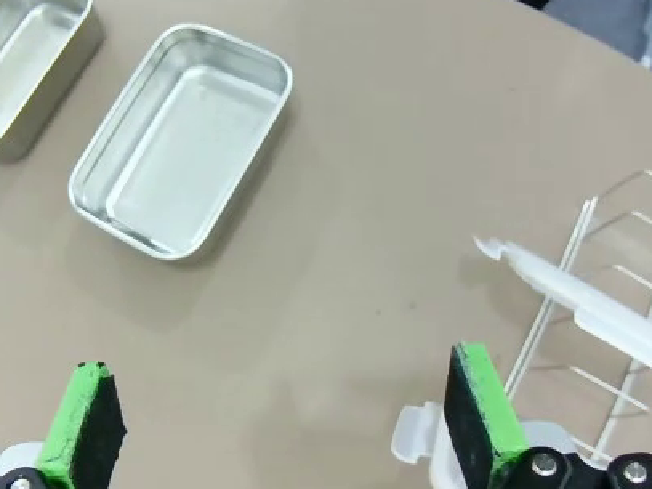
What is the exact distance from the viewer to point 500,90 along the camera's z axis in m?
0.485

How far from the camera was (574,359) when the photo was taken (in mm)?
428

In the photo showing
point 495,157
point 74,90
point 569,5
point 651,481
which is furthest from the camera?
point 569,5

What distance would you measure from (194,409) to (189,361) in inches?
1.51

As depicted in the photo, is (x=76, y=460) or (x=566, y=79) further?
(x=566, y=79)

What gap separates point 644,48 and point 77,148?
1.606 metres

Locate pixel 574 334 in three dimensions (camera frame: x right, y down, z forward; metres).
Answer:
(0.198, 0.071, 0.432)

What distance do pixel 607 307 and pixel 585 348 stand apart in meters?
0.165

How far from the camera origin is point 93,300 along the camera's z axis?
0.462m

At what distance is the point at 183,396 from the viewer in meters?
0.439

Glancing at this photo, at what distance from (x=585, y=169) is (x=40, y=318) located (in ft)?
1.591

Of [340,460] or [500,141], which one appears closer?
[340,460]

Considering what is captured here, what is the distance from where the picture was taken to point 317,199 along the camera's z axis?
471mm

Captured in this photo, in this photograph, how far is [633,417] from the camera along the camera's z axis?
0.411 metres

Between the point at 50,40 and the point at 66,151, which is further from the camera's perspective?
the point at 50,40

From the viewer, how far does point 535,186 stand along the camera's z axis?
46.2 centimetres

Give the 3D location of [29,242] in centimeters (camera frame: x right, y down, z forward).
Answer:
(-26.5, -0.1, 47.8)

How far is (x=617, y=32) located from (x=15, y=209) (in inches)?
64.82

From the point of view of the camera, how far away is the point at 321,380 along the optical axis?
0.437m

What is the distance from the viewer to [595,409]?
41.7 cm

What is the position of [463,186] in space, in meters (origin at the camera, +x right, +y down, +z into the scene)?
(0.113, -0.046, 0.466)

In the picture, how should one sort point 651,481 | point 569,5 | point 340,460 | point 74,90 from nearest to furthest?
point 651,481 → point 340,460 → point 74,90 → point 569,5

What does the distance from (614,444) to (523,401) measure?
8.8cm
